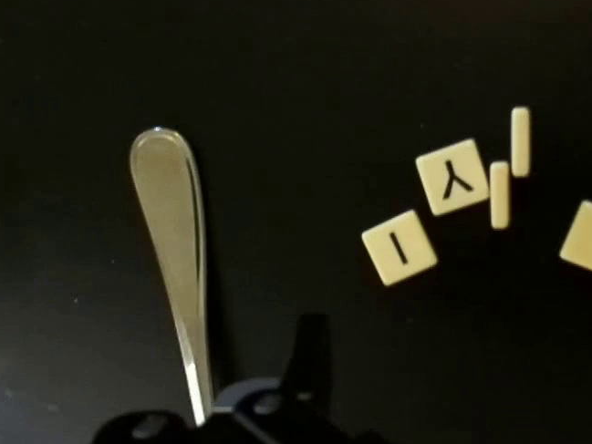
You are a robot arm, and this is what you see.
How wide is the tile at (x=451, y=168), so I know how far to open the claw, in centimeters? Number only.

1.9

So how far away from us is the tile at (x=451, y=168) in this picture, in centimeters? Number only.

20.3

